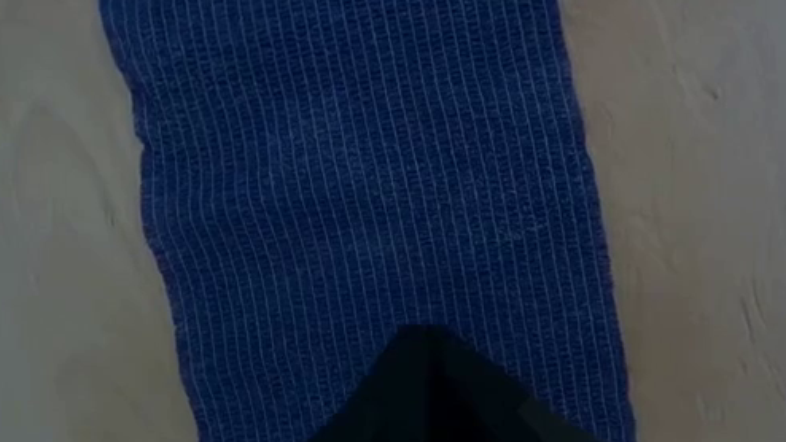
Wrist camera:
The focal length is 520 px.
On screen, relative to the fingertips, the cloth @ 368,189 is higher.
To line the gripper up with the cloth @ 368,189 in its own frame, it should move 12 millimetres to the left and 29 millimetres up.
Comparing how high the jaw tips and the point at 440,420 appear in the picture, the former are higher.
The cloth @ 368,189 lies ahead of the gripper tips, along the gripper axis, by 19 millimetres.
